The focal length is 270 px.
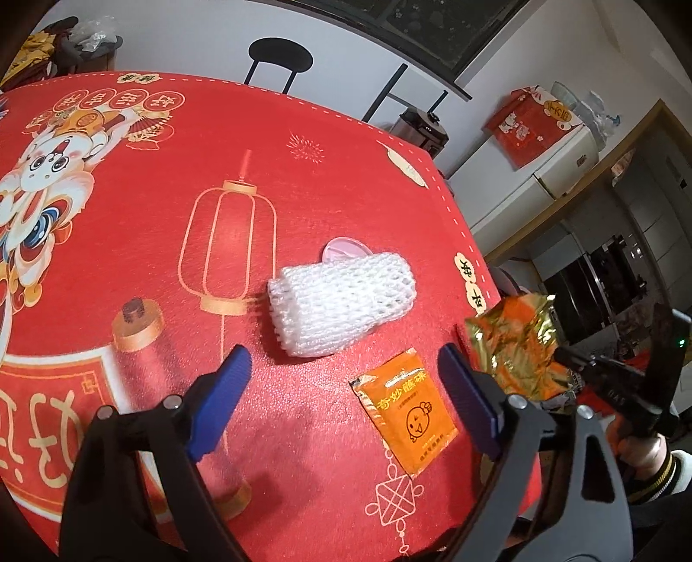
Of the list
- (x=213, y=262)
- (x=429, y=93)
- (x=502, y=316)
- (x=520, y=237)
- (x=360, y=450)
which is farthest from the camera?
(x=520, y=237)

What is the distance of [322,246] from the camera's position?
28.3 cm

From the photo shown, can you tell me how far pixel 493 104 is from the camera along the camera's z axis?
131.6 centimetres

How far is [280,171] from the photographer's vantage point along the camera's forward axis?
1.023 feet

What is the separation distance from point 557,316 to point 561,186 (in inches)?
79.65

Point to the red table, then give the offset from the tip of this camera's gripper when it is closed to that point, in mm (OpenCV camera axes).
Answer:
[302, 182], offset (-54, -156, 192)

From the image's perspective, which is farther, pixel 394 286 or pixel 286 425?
pixel 394 286

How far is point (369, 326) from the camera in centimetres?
20.9

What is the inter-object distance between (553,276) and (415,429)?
3.425 meters

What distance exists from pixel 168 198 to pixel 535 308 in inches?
15.22

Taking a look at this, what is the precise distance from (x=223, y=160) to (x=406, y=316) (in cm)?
28.5

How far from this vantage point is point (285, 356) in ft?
0.669

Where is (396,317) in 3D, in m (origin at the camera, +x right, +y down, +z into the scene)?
(0.044, 0.034, 0.226)

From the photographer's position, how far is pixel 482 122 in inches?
57.55

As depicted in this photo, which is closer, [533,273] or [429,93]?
[429,93]

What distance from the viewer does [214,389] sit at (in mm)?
74

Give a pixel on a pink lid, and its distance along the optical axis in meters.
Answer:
(346, 250), 0.292 meters

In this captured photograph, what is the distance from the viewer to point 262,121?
35.6 centimetres

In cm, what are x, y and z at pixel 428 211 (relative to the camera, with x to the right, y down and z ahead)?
(14.6, -11.7, 44.5)
